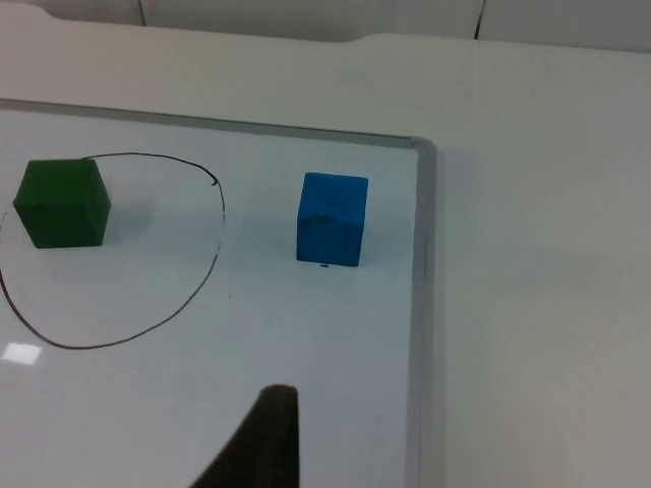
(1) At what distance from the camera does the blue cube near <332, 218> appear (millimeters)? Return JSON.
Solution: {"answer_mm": 445}
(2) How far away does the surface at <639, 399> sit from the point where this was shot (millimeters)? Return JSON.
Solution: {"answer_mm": 414}
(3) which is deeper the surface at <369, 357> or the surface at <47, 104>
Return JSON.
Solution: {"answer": "surface at <47, 104>"}
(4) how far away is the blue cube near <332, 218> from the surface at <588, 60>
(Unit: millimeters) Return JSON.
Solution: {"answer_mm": 415}
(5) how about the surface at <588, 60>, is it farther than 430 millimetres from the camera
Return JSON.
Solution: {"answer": true}
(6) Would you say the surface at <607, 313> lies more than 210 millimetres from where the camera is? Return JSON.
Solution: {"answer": true}
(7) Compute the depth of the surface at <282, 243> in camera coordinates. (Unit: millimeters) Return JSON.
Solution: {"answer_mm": 496}
